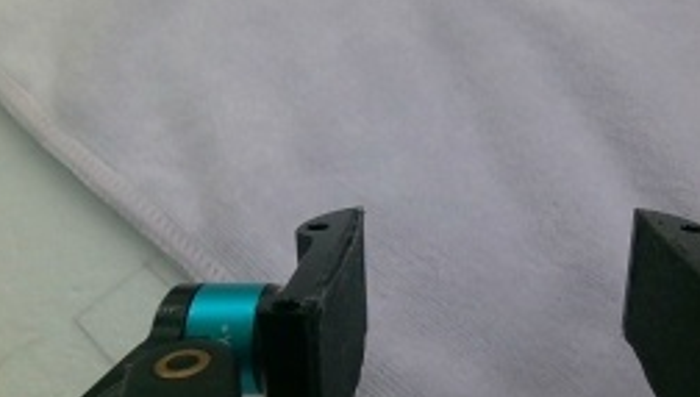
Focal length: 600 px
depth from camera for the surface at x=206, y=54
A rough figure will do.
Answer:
20 centimetres
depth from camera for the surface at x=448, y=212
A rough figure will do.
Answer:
15 centimetres
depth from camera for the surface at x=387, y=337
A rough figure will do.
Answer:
13 centimetres
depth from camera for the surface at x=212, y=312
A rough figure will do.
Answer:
8 centimetres
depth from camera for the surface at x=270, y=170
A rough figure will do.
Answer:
17 centimetres
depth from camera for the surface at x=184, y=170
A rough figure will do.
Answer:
17 centimetres
